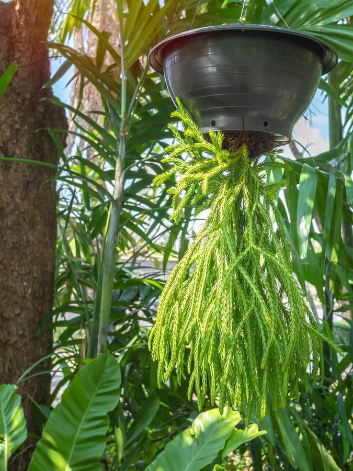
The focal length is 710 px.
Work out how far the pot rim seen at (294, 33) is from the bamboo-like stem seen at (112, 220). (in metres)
0.813 m
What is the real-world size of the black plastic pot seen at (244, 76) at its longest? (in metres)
0.285 m
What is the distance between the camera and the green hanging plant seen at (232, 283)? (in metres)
1.060 m
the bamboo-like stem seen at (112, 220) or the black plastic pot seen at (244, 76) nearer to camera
The black plastic pot
